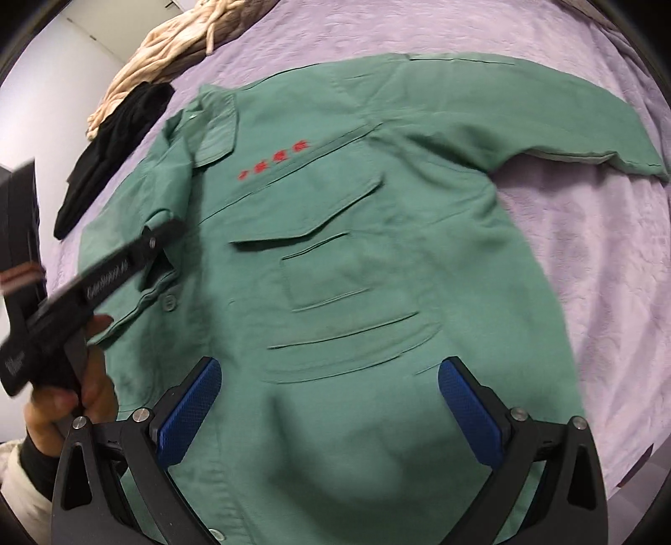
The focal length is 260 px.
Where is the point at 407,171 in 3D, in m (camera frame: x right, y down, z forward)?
(0.051, -0.074, 0.152)

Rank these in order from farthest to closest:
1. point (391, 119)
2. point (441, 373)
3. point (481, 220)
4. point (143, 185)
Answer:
point (143, 185) > point (391, 119) > point (481, 220) > point (441, 373)

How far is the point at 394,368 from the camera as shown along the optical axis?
0.13m

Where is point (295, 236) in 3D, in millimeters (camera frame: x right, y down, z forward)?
(-22, -30, 159)

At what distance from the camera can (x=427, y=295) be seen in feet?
0.45

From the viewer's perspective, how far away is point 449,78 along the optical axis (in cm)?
15.5

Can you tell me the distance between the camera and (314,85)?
18.7 cm

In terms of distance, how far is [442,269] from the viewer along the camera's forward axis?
0.450 ft

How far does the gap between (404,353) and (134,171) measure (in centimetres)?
40.5

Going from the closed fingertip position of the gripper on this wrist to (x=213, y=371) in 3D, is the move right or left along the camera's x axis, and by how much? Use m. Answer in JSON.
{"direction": "left", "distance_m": 0.054}

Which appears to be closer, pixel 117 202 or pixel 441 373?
pixel 441 373

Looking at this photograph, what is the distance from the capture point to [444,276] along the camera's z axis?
13.6 centimetres

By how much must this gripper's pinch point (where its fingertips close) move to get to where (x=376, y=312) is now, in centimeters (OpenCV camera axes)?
(2.6, -2.1, 1.5)

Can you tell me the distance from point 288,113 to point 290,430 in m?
0.24

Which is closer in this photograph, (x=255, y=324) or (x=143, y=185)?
(x=255, y=324)

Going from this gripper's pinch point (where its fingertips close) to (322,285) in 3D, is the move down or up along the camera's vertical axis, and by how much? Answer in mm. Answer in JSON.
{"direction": "up", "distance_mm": 36}

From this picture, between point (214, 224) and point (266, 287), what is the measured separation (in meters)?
0.07

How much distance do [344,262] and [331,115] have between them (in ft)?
0.41

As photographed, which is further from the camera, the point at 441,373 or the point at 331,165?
the point at 331,165

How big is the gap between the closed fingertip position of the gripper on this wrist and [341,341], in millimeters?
18

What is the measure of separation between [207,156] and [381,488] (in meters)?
0.30

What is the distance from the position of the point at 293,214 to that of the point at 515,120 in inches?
7.74

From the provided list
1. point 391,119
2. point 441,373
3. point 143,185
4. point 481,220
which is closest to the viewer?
point 441,373

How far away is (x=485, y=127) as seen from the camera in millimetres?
137

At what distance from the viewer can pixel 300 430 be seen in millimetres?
133

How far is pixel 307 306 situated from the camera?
0.520 ft

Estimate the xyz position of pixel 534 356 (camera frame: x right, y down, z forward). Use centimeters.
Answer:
(11.2, 3.9, 10.3)
